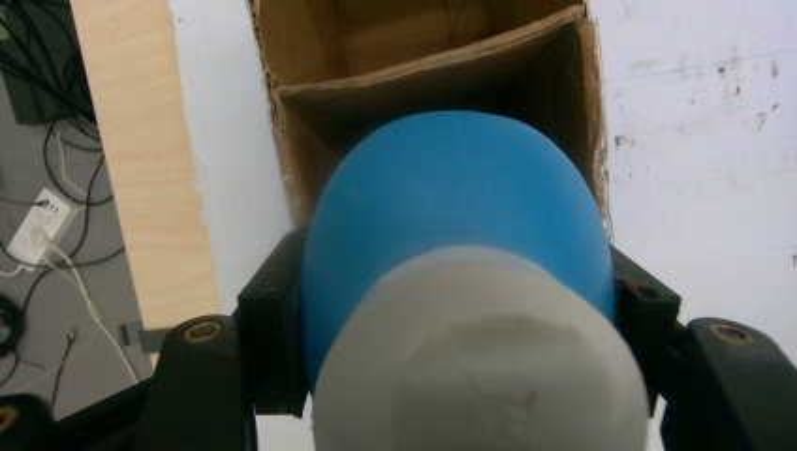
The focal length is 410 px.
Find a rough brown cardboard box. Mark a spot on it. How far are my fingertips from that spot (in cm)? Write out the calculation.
Where the fingertips would meet: pixel (433, 253), depth ≈ 11.4 cm
Rough brown cardboard box: pixel (527, 38), depth ≈ 12.2 cm
Forward = object depth − fingertip depth = 12.2 − 11.4 = 0.8 cm
Right of the fingertips ≈ 2.9 cm
Down from the fingertips ≈ -6.4 cm
Total distance = √(forward² + right² + down²) = √(0.8² + 2.9² + (-6.4)²) = 7.1 cm
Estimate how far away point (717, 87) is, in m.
0.265
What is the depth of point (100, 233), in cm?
105.6
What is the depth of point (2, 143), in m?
1.049
